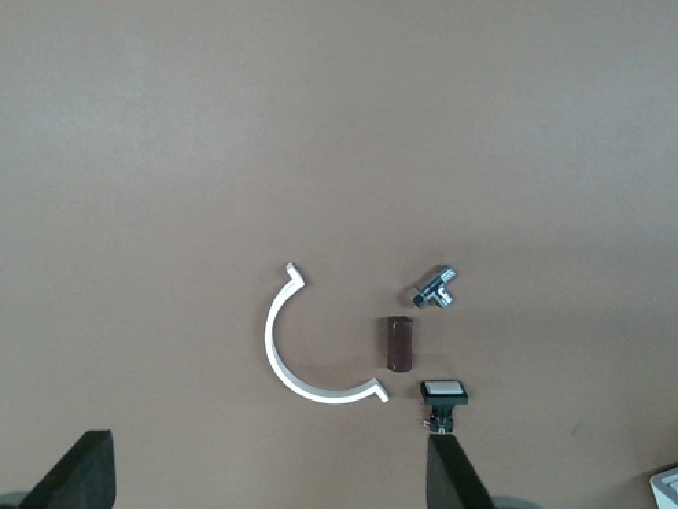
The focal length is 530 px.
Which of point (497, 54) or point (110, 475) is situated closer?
point (110, 475)

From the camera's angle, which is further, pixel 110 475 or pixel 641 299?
pixel 641 299

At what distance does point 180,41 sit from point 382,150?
0.26 metres

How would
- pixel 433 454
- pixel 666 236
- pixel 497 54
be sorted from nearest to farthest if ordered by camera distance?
pixel 433 454, pixel 497 54, pixel 666 236

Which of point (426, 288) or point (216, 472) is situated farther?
point (216, 472)

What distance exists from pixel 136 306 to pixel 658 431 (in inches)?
26.12

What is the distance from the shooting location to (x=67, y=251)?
615 millimetres

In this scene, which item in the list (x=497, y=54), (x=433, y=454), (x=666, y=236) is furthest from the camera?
(x=666, y=236)

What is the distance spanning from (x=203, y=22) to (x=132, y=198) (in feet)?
0.70

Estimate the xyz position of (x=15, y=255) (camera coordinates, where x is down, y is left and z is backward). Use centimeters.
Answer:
(0.2, 38.9, -61.2)

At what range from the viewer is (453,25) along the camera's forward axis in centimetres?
59.8

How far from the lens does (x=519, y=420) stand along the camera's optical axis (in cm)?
67.2

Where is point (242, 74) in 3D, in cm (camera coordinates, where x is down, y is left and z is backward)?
(-20.2, 10.9, -59.4)

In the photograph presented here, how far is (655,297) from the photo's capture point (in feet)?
2.15

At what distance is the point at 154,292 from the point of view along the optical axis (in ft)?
2.06

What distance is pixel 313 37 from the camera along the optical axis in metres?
0.59

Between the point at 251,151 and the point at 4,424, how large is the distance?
46.8 centimetres

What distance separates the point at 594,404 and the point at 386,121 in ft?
1.41

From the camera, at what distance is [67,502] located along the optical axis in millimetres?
117

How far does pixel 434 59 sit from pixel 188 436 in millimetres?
539

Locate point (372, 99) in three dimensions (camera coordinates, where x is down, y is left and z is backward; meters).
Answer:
(-0.174, -0.037, -0.605)

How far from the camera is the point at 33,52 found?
1.899ft

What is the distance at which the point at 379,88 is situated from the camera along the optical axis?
0.60m
